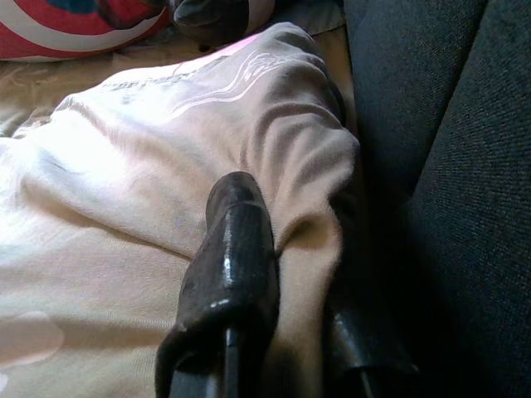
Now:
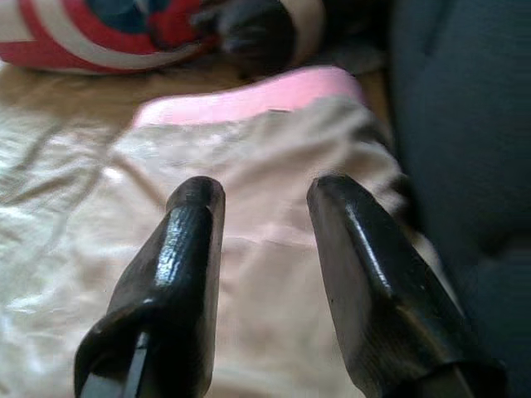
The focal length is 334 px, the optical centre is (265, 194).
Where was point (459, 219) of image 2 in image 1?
[392, 161]
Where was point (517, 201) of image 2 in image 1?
[424, 132]
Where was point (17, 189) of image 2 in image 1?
out of view
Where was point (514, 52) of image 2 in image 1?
out of view
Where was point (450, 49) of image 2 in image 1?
out of view
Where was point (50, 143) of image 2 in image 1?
[15, 135]
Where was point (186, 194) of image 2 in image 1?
on the gripper
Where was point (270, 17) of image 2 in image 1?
out of view
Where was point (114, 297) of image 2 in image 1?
on the gripper
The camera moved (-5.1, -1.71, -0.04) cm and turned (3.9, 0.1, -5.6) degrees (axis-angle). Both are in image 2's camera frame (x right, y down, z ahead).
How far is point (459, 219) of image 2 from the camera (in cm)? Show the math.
In image 1: (392, 161)
Lens distortion: small
Corrected for the turn = (392, 161) rotated by (-3.9, -0.1, 5.6) degrees = (392, 196)
Disparity in x = 392 − 459 = -67 px
Pixels from centre = 392 − 265 = 127 px
Depth = (focal length × move right − pixels from centre × move ahead) / disparity = (334 × (-5.1) − 127 × (-0.04)) / (-67) = (-1703.4 − (-5.08)) / (-67) = -1698.32 / (-67) = 25.3 cm
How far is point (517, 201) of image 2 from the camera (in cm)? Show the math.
In image 1: (424, 132)
Lens distortion: small
Corrected for the turn = (424, 132) rotated by (-3.9, -0.1, 5.6) degrees = (426, 171)
Disparity in x = 426 − 517 = -91 px
Pixels from centre = 426 − 265 = 161 px
Depth = (focal length × move right − pixels from centre × move ahead) / disparity = (334 × (-5.1) − 161 × (-0.04)) / (-91) = (-1703.4 − (-6.44)) / (-91) = -1696.96 / (-91) = 18.6 cm
